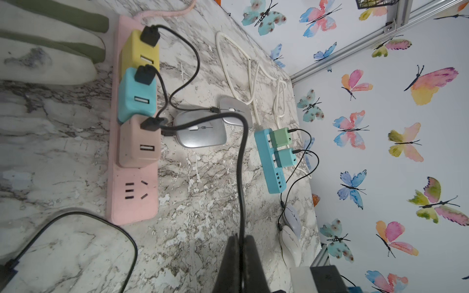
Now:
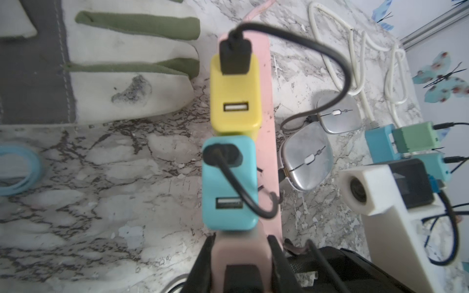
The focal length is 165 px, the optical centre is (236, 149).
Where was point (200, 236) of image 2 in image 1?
[95, 187]
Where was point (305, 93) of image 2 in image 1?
[207, 96]
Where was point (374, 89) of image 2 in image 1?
[265, 104]
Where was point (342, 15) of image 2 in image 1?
[244, 47]
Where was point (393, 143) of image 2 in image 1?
[270, 140]
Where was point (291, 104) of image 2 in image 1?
[193, 102]
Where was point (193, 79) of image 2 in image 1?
[98, 64]
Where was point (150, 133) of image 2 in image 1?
[46, 98]
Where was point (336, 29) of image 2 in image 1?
[238, 56]
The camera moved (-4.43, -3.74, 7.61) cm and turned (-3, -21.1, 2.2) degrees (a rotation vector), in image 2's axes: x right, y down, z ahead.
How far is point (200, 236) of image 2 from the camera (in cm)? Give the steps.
Same point in image 1: (95, 187)
Lens distortion: small, but non-square pixels can throw off triangulation
Depth by eye ≈ 13.9 cm
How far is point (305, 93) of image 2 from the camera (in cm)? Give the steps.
Same point in image 1: (207, 96)
Lens distortion: small
With the camera's turn undone = (207, 96) rotated by (3, 21.1, -2.2) degrees = (266, 86)
Parallax in x = 266 - 305 = -39 px
Pixels from centre = 266 - 236 = 30 px
Depth = (focal length · move right - pixels from centre · move ahead) / parallax = (165 · (-4.43) - 30 · 7.61) / (-39) = (-730.95 - 228.3) / (-39) = -959.25 / (-39) = 24.6 cm
